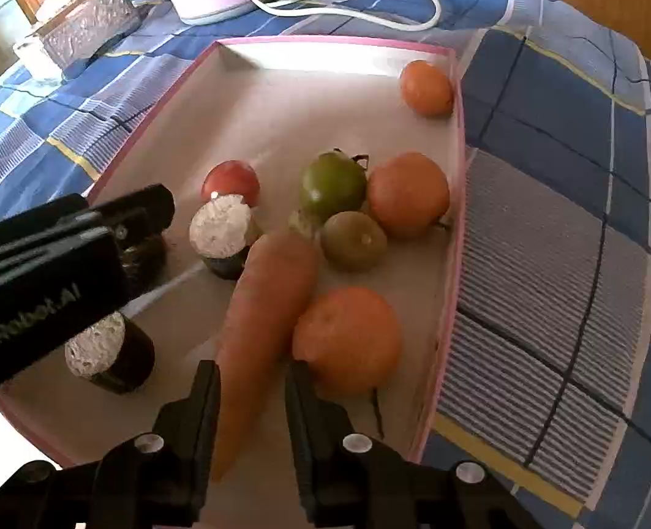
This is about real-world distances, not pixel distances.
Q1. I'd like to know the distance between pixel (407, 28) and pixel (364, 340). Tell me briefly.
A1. The estimated distance from pixel (364, 340) to pixel (407, 28) is 295 mm.

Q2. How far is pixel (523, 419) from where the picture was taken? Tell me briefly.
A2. The distance between the lens and pixel (523, 419) is 129 mm.

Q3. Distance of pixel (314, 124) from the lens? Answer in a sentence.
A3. The distance from the camera to pixel (314, 124) comes out to 226 mm.

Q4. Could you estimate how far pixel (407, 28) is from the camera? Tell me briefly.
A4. In camera coordinates, pixel (407, 28) has a depth of 286 mm.

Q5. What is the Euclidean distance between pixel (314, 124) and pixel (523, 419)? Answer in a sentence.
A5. The vector from pixel (314, 124) to pixel (523, 419) has a length of 198 mm.

